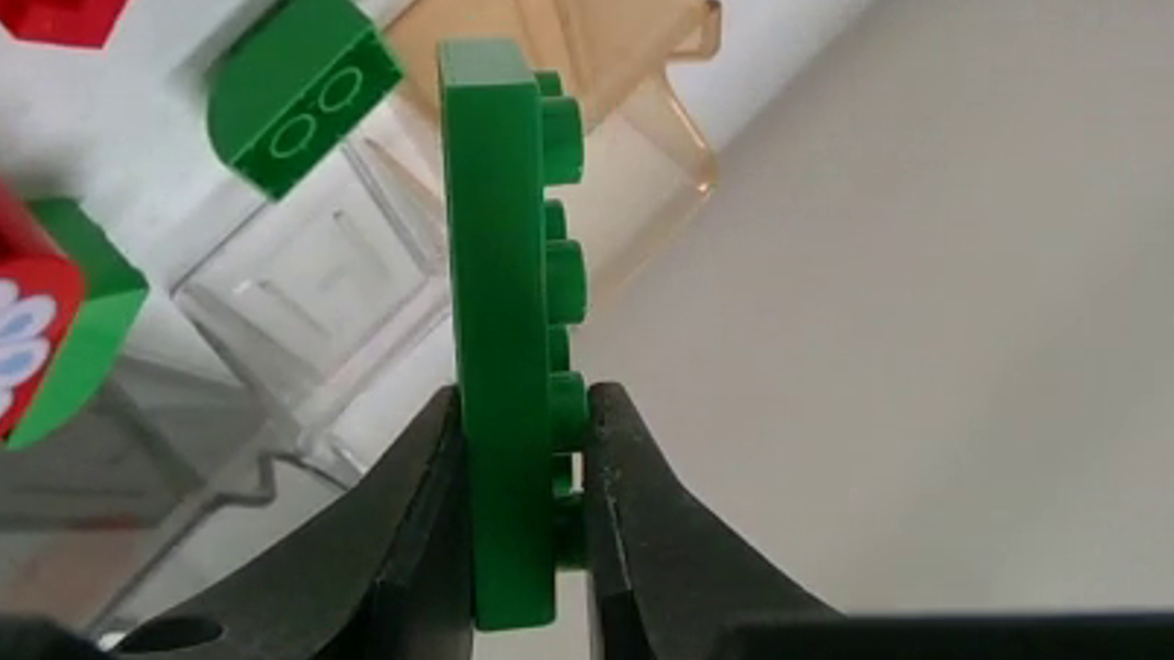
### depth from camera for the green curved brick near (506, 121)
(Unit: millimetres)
About 116 millimetres.

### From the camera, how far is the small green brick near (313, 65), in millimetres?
About 265 millimetres.

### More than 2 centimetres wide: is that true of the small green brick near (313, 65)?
Yep.

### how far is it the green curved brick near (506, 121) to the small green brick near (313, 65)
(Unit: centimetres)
About 16.1 centimetres.

